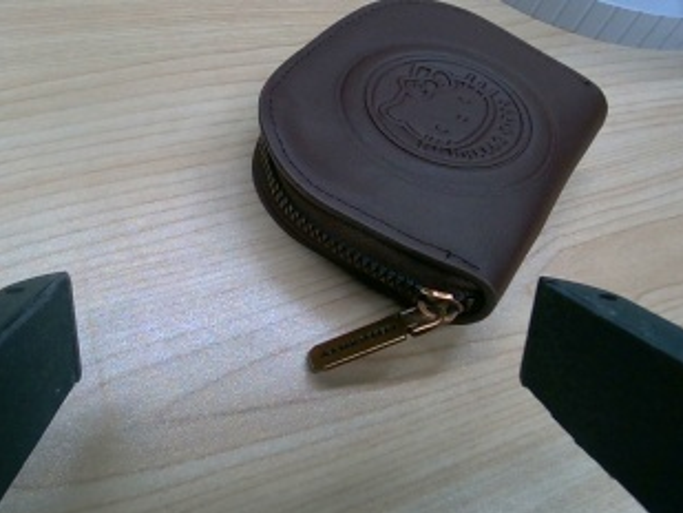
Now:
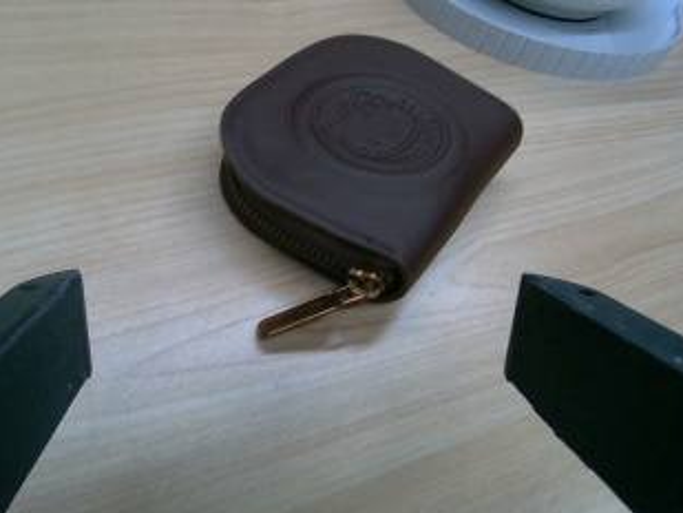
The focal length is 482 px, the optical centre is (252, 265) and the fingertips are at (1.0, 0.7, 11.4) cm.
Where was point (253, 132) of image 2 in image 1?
[297, 117]
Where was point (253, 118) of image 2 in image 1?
[296, 99]
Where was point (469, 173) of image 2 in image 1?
[555, 167]
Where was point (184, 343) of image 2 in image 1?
[220, 378]
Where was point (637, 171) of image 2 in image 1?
out of view
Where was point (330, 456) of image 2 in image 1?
out of view
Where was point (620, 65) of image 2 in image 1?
out of view
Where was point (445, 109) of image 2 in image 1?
[521, 88]
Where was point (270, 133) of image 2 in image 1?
[318, 118]
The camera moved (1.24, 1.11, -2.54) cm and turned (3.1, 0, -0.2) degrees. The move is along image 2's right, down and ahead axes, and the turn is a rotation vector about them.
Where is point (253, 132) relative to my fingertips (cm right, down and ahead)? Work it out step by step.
Same point in image 1: (297, 117)
Lens distortion: small
With the camera's turn undone = (297, 117) rotated by (-3.1, 0, 0.2) degrees = (297, 145)
Parallax in x = 297 - 253 = 44 px
Pixels from centre = 297 - 252 = 45 px
Depth = (focal length * move right - pixels from centre * move ahead) / parallax = (482 * 1.24 - 45 * (-2.54)) / 44 = (597.68 - (-114.3)) / 44 = 711.98 / 44 = 16.2 cm
Right of the camera = (x - centre x) * depth / focal length = (253 - 252) * 16.2 / 482 = 0.0 cm
Down from the camera = (y - centre y) * depth / focal length = (132 - 265) * 16.2 / 482 = -4.5 cm
From the fingertips = (right, down, depth) - fingertips = (0.0, -4.5, 16.2) - (1.0, 0.7, 11.4) = (-1.0, -5.2, 4.8) cm
Would the fingertips close on that exact spot? no
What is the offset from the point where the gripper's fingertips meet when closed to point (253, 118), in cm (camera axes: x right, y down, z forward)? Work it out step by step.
Same point in image 1: (296, 99)
Lens distortion: small
With the camera's turn undone = (296, 99) rotated by (-3.1, 0, 0.2) degrees = (296, 128)
Parallax in x = 296 - 253 = 43 px
Pixels from centre = 296 - 252 = 44 px
Depth = (focal length * move right - pixels from centre * move ahead) / parallax = (482 * 1.24 - 44 * (-2.54)) / 43 = (597.68 - (-111.76)) / 43 = 709.44 / 43 = 16.5 cm
Right of the camera = (x - centre x) * depth / focal length = (253 - 252) * 16.5 / 482 = 0.0 cm
Down from the camera = (y - centre y) * depth / focal length = (118 - 265) * 16.5 / 482 = -5.0 cm
From the fingertips = (right, down, depth) - fingertips = (0.0, -5.0, 16.5) - (1.0, 0.7, 11.4) = (-1.0, -5.7, 5.1) cm
Would the fingertips close on that exact spot? no
